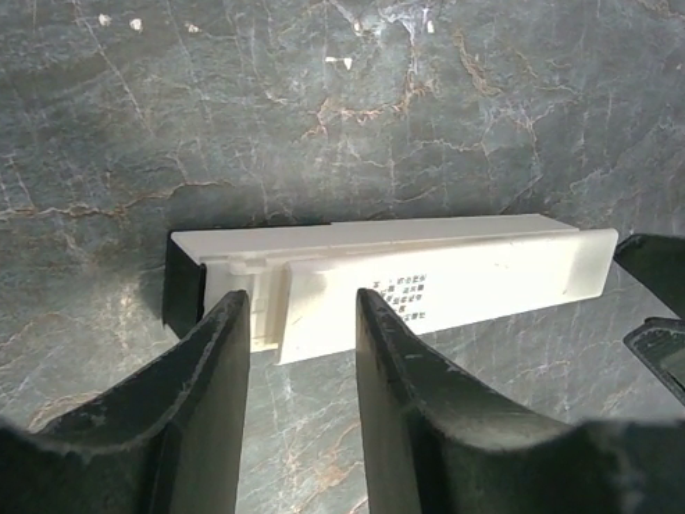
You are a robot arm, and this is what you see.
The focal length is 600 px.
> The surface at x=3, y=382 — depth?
Around 14.6 cm.
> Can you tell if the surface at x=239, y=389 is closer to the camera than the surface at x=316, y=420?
Yes.
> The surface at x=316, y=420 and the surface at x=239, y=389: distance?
I'd say 9.7 cm.
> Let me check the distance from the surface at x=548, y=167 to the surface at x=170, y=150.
Best guess: 15.2 cm.
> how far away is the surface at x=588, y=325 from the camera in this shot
Around 29.9 cm.
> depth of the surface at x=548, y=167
The camera is 23.8 cm from the surface at x=548, y=167.
